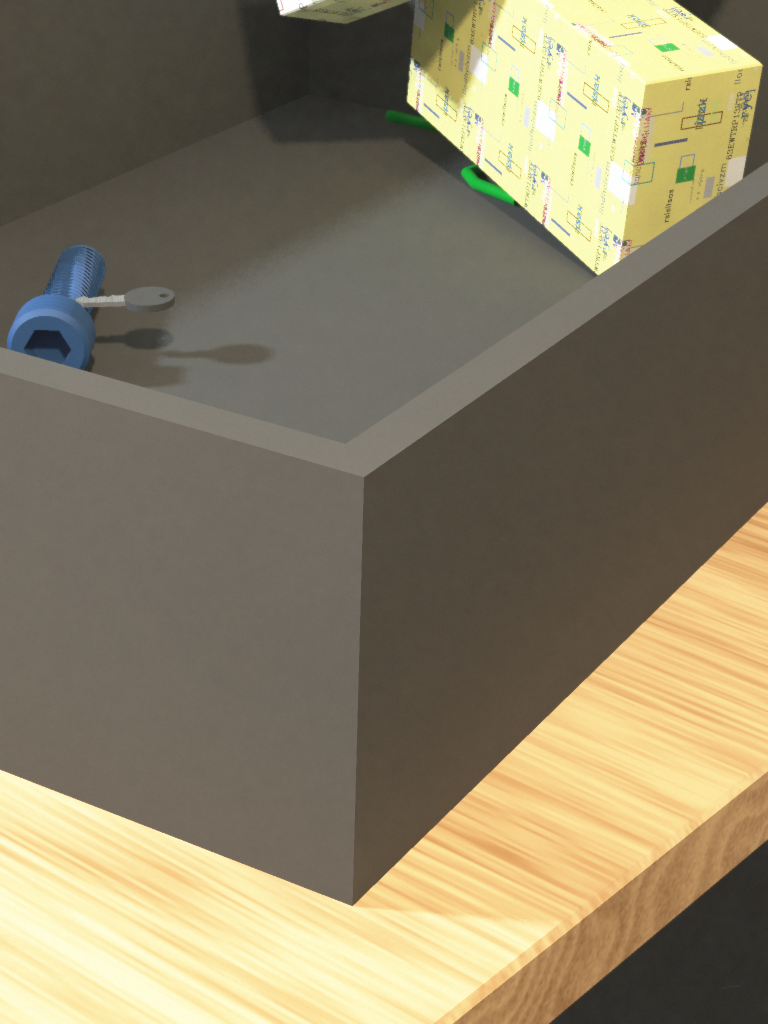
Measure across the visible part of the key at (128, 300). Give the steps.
True span ~ 3.8 cm
Edges: (76, 300), (174, 300)
Span in pixels = 174 - 76 = 98 px
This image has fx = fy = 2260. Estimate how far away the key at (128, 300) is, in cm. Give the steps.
Depth = focal length * true span / span in pixels = 2260 * 3.8 / 98 = 87.6 cm
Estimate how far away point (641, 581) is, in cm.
69.0
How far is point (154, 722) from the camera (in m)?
0.58
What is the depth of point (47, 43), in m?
0.99
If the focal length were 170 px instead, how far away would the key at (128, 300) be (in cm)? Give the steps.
Depth = focal length * true span / span in pixels = 170 * 3.8 / 98 = 6.6 cm
